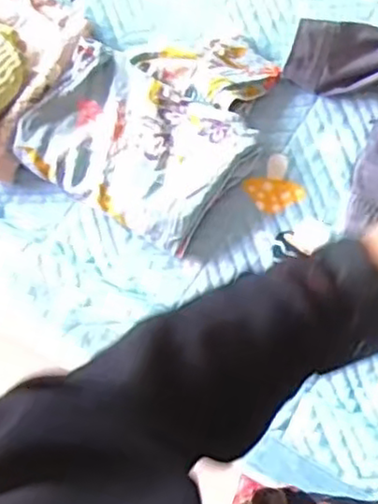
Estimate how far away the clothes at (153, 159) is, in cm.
88.1
